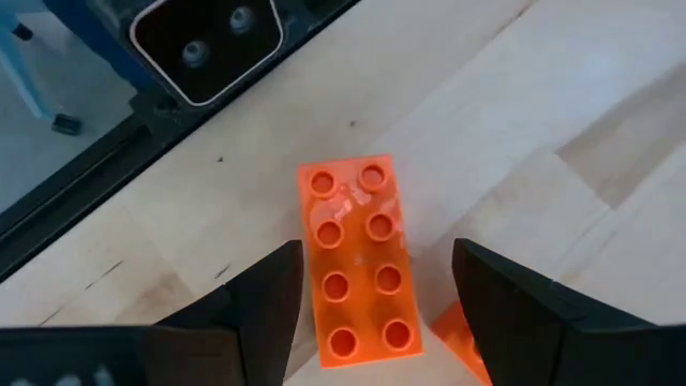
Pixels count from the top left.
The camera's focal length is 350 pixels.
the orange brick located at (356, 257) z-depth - 11 cm.
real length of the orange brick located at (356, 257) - 6 cm.
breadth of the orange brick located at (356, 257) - 3 cm.
